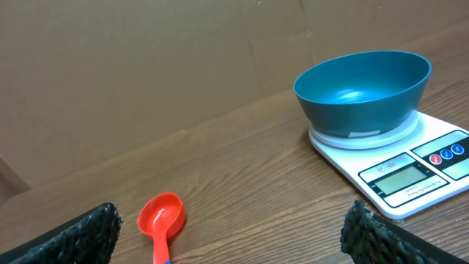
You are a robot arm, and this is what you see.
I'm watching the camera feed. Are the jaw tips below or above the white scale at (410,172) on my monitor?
The jaw tips appear below the white scale at (410,172) in the image.
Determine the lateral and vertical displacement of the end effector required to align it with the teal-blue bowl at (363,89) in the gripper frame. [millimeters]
Move the gripper 210 mm to the right and 35 mm down.
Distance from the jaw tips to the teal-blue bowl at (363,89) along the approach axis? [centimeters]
30.9 cm forward.
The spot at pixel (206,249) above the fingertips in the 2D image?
No.
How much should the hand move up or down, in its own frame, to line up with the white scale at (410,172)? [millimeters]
The up/down offset of the white scale at (410,172) from the tool axis, in the end effector's frame, is 84 mm down.
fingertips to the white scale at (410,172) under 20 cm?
no
